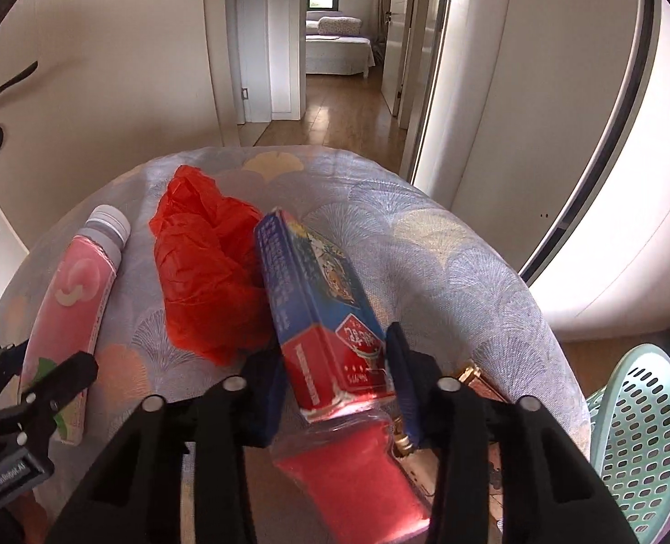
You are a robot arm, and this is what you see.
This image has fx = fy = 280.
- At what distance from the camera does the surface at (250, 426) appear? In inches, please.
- 2.5in
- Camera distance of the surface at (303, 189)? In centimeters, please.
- 22.5cm
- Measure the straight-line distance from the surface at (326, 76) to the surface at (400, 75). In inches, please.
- 59.0in
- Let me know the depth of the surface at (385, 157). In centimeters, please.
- 170.2cm
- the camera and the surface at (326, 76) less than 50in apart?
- no
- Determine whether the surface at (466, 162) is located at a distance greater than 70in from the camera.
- no
